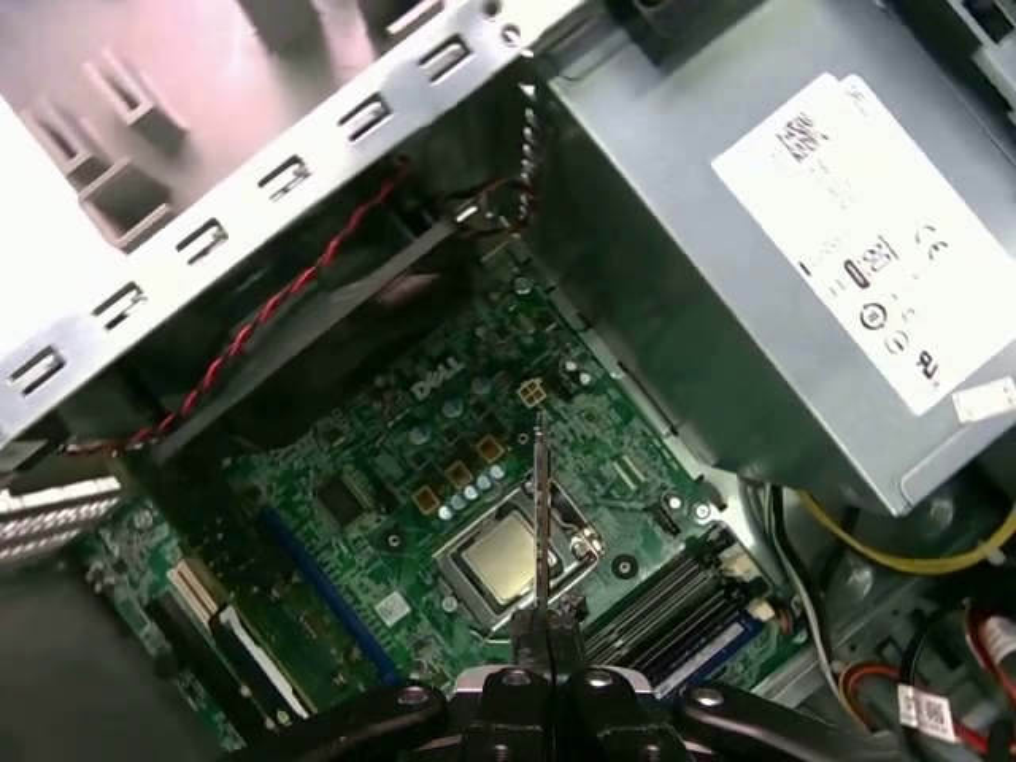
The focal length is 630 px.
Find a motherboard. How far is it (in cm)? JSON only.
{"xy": [340, 562], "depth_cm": 28.8}
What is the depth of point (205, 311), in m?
0.146
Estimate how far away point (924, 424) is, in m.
0.149
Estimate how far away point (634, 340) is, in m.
0.254
